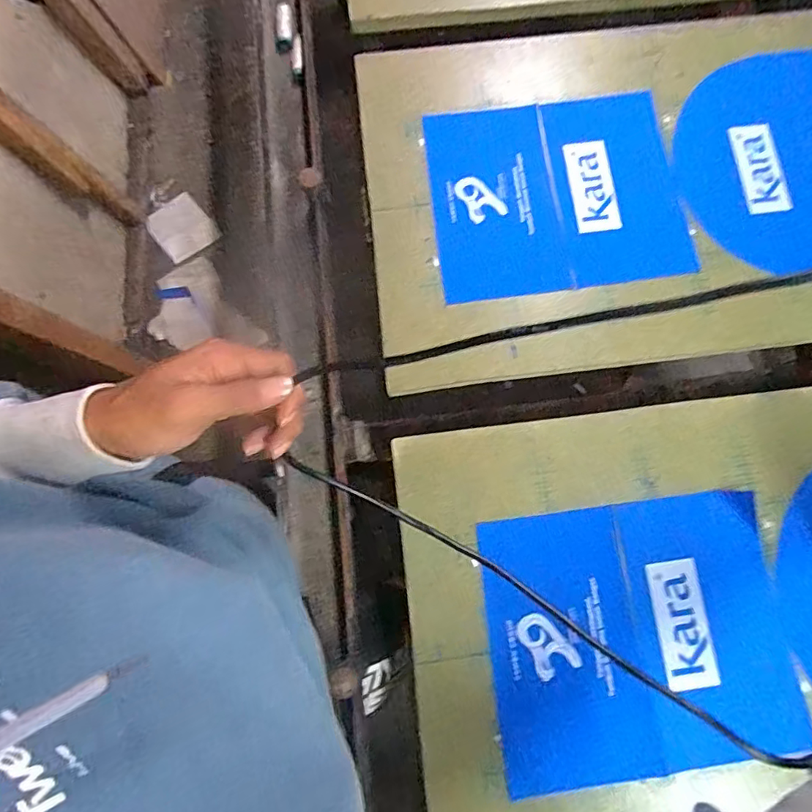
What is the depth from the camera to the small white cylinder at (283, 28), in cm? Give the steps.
Edge pixels: (284, 2), (284, 54)
Physical span across the line of sight ≈ 6.8 cm
Span in the image = 54 - 2 = 52 px
Focal length ≈ 520 px
Depth = focal length * physical span / span in the image = 520 * 6.8 / 52 = 68.0 cm
